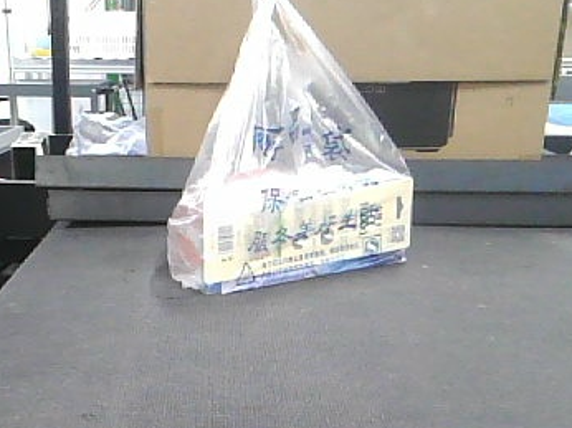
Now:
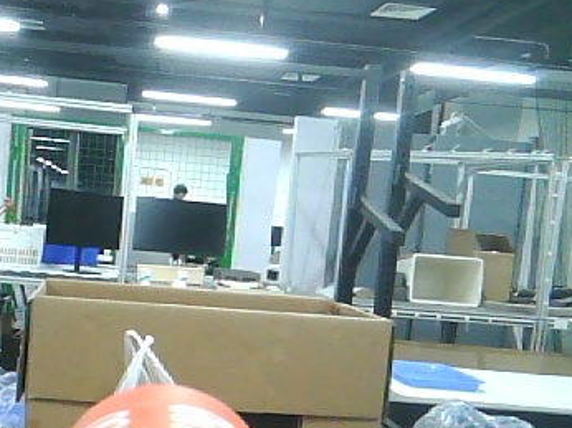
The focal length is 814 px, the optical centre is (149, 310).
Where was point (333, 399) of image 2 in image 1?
[493, 59]
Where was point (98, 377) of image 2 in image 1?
[222, 53]
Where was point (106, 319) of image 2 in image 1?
out of view
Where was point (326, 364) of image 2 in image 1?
[486, 16]
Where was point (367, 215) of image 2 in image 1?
out of view
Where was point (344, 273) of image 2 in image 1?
out of view
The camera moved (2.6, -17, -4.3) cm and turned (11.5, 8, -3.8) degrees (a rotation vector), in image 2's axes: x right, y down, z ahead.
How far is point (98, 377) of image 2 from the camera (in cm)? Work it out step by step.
Same point in image 1: (222, 53)
Lens distortion: small
With the camera's turn undone = (222, 53) rotated by (-11.5, -8, 3.8) degrees = (118, 226)
Shift in y = 226 - 377 = -151 px
Pixels from centre = 226 - 310 = -84 px
Depth = (focal length * move down - pixels from centre * move ahead) / shift = (814 * (-17) - (-84) * (-4.3)) / (-151) = (-13838 - 361.2) / (-151) = -14199.2 / (-151) = 94.0 cm
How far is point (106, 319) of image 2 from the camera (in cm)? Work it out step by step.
Same point in image 1: out of view, so can't triangulate
Depth ~ 94.2 cm
